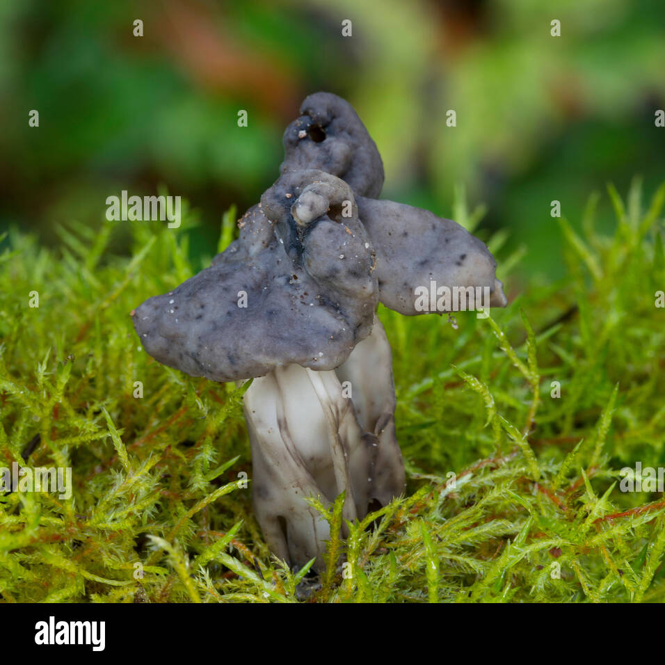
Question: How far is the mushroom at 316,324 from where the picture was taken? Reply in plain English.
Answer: Roughly 162 millimeters from the viewpoint.

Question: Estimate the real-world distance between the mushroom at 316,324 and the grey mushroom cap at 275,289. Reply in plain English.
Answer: That's roughly 9 millimeters.

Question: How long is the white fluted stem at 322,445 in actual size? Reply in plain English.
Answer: Around 40 millimeters, longest side.

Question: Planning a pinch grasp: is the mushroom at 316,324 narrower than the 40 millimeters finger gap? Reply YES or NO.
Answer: NO

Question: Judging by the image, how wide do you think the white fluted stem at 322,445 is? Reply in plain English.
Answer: My estimate is 26 millimeters.

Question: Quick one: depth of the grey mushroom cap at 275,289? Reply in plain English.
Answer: The camera is 165 millimeters from the grey mushroom cap at 275,289.

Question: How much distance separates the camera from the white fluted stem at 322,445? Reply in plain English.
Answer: 178 millimeters or so.

